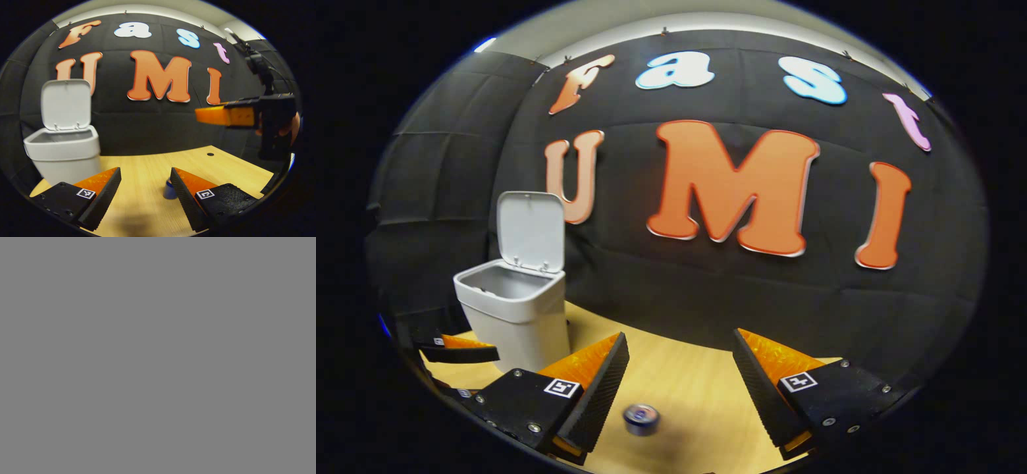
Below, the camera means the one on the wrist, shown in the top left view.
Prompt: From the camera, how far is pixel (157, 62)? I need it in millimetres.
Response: 511 mm

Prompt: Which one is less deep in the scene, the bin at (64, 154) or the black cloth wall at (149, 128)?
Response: The bin

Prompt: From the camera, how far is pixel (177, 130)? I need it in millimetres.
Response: 659 mm

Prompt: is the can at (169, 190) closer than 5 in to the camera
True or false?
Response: False

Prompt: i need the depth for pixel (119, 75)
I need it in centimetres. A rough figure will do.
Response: 47 cm

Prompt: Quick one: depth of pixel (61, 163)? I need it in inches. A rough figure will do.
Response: 7 in

